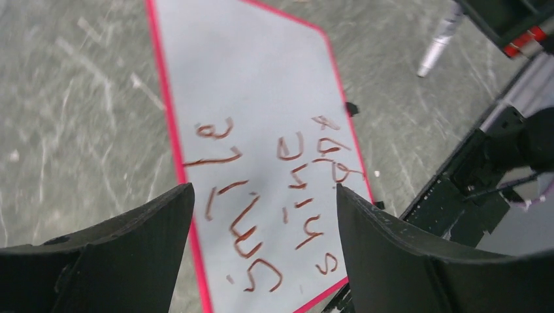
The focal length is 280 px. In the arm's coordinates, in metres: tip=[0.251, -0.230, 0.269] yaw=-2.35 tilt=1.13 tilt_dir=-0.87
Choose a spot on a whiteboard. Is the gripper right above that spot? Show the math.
Whiteboard: at (266, 152)
Going straight down, the gripper lands at: (246, 205)
Gap right in the picture ≈ 0.020 m
Gap up in the picture ≈ 0.055 m
Picture right, in the arm's axes = (cos(yaw), sin(yaw)) = (cos(-2.35), sin(-2.35)) = (-0.703, -0.711)
Picture up, in the arm's axes = (-sin(yaw), cos(yaw)) = (0.711, -0.703)
Move = gap right * picture right + gap up * picture up = 0.020 * (-0.703, -0.711) + 0.055 * (0.711, -0.703) = (0.025, -0.053) m
Goal = tip + move = (0.251, -0.230) + (0.025, -0.053) = (0.276, -0.283) m
Distance to move = sqrt(0.025^2 + (-0.053)^2) = 0.059 m
Lined up (within 0.02 m)? 0.059 >= 0.02, so no
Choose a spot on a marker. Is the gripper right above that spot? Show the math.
Marker: at (449, 24)
Going straight down, the gripper lands at: (246, 205)
Gap right in the picture ≈ 0.137 m
Gap up in the picture ≈ 0.130 m
Picture right, in the arm's axes = (cos(yaw), sin(yaw)) = (cos(-2.35), sin(-2.35)) = (-0.703, -0.711)
Picture up, in the arm's axes = (-sin(yaw), cos(yaw)) = (0.711, -0.703)
Move = gap right * picture right + gap up * picture up = 0.137 * (-0.703, -0.711) + 0.130 * (0.711, -0.703) = (-0.004, -0.189) m
Goal = tip + move = (0.251, -0.230) + (-0.004, -0.189) = (0.247, -0.419) m
Distance to move = sqrt((-0.004)^2 + (-0.189)^2) = 0.189 m
Lined up (within 0.02 m)? 0.189 >= 0.02, so no
